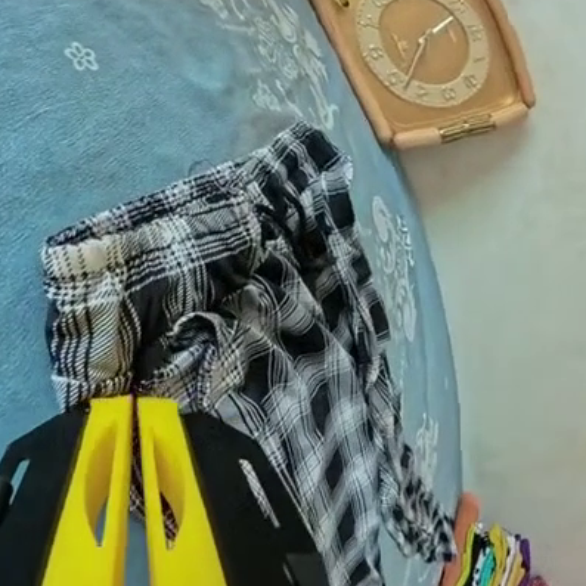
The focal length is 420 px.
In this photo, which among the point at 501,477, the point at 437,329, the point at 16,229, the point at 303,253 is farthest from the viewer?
the point at 501,477

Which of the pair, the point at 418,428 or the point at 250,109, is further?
the point at 418,428

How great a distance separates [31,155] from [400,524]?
72.0 centimetres

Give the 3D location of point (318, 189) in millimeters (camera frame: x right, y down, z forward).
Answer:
(29, -104, 438)

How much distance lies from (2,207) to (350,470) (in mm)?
432

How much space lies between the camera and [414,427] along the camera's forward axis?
78.2 centimetres

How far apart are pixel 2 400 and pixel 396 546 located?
70.7 cm

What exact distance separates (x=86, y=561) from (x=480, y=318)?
1262 millimetres

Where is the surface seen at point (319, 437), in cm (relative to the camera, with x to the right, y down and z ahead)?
(3.0, 13.4, 39.0)

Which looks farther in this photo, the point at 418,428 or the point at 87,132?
the point at 418,428

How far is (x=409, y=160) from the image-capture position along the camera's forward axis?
106.2 centimetres

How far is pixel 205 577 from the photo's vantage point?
62 millimetres

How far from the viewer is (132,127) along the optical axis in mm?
256

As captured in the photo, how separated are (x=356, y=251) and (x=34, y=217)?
36.7 cm

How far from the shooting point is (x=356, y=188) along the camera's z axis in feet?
2.200

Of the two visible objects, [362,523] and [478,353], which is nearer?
[362,523]

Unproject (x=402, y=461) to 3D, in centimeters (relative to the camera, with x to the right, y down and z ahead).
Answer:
(18.6, 24.9, 63.5)

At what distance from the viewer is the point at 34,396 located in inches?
6.06

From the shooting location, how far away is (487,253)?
3.619 feet

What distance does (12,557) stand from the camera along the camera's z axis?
0.051 meters

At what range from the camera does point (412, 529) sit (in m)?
0.708

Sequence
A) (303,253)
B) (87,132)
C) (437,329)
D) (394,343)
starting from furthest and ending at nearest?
1. (437,329)
2. (394,343)
3. (303,253)
4. (87,132)

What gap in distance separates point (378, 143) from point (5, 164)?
814mm
